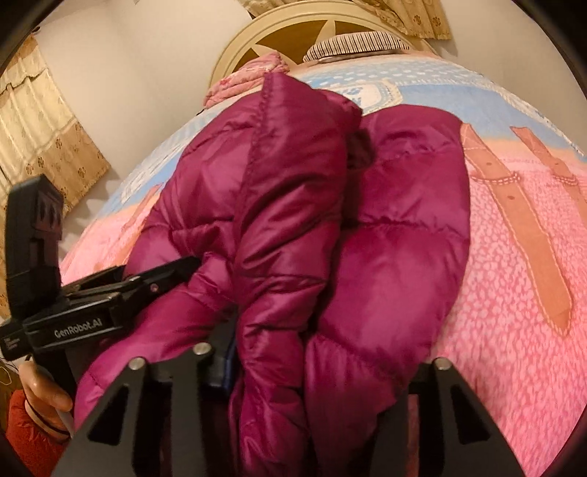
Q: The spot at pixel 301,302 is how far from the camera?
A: 8.1 cm
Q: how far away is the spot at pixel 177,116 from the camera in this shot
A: 187.2 cm
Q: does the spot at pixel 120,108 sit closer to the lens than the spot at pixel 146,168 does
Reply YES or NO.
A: NO
